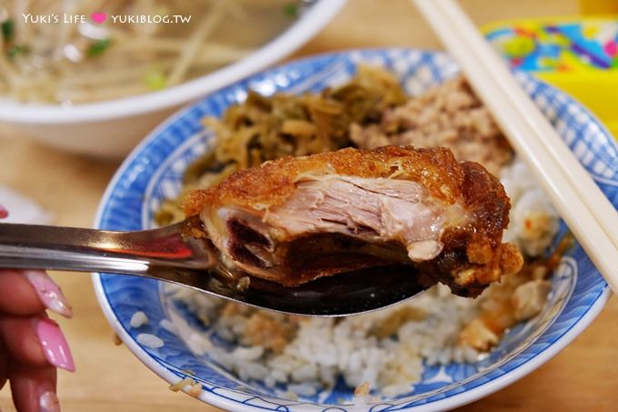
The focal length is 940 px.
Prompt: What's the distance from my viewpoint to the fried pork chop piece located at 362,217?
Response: 20.1 cm

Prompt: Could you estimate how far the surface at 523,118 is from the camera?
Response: 24.9 cm

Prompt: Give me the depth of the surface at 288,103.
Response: 28.7 cm

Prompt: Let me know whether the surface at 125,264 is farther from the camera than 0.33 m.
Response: no

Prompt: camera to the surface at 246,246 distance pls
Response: 20.9 cm

